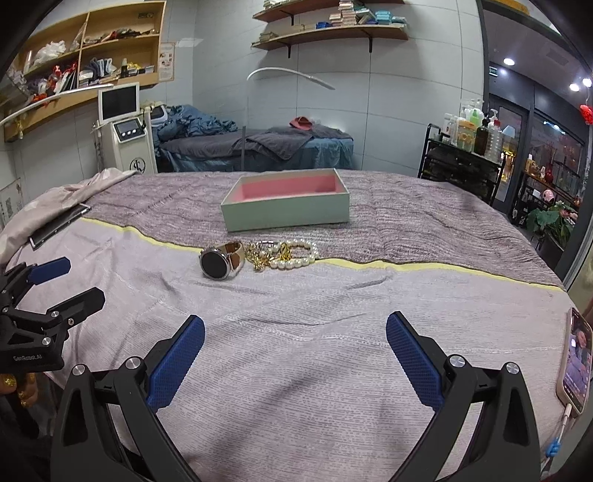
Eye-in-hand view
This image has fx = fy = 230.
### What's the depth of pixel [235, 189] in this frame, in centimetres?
That's 41 cm.

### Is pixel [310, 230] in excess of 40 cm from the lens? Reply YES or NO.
NO

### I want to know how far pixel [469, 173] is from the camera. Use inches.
Close to 26 in.

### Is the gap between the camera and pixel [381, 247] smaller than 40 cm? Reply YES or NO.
YES

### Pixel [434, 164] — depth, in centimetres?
Its depth is about 75 cm.

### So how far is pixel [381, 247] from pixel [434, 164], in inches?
Straight line: 29 in.

